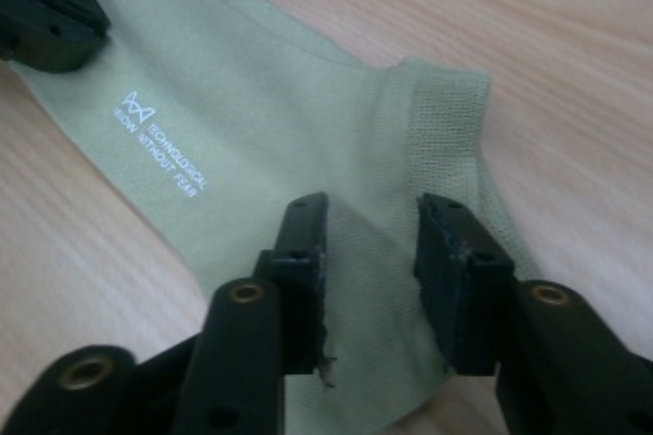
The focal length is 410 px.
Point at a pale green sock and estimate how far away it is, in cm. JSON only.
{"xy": [226, 114], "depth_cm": 13.0}
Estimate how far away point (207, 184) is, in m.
0.11
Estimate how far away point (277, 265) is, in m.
0.07
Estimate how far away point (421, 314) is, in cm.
9.1
